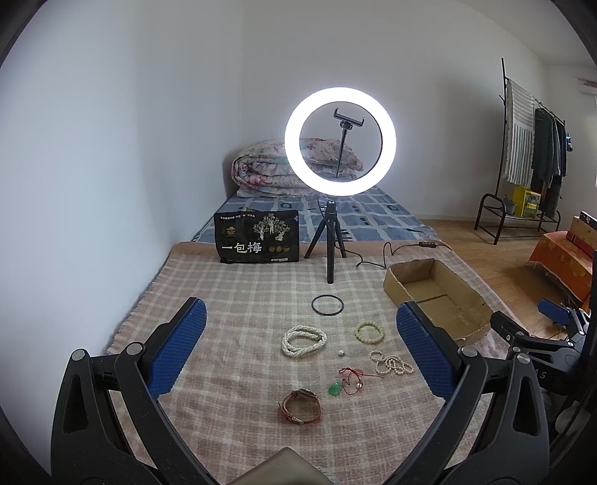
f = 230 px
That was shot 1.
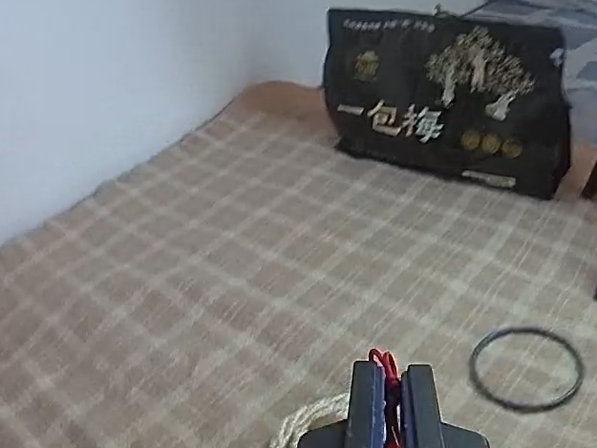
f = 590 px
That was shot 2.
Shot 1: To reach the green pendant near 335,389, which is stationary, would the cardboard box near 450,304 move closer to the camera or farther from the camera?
Closer
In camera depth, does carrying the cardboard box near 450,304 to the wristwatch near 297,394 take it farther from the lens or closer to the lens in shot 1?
Closer
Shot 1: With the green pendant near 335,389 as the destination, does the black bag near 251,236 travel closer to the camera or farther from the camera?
Closer
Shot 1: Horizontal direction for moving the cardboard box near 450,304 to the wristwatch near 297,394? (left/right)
Left
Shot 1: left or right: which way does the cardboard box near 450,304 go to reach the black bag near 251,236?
Left
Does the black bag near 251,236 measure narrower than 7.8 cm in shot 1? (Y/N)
N
